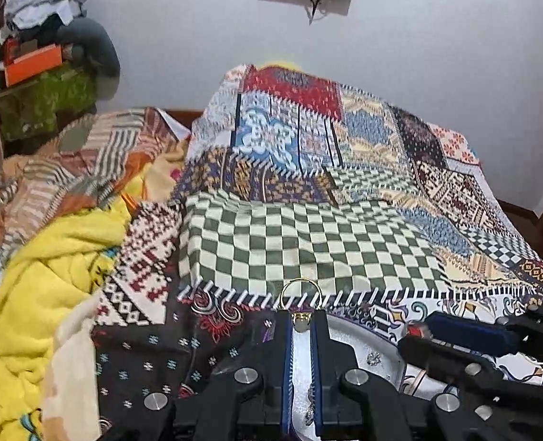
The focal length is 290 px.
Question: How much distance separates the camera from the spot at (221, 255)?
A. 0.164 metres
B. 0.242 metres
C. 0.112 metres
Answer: B

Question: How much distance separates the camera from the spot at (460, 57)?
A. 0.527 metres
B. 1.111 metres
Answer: B

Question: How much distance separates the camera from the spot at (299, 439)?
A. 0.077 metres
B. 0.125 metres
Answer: B

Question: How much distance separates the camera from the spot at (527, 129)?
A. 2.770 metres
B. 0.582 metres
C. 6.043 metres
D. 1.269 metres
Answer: D

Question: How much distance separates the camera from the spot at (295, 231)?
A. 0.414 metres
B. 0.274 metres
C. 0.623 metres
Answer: B

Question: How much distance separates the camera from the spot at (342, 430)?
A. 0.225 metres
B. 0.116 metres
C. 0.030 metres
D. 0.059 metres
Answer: D

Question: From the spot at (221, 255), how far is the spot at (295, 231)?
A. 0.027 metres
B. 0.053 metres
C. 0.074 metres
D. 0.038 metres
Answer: C

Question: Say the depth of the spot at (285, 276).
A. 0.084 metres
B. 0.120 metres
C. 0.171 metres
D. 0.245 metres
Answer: D

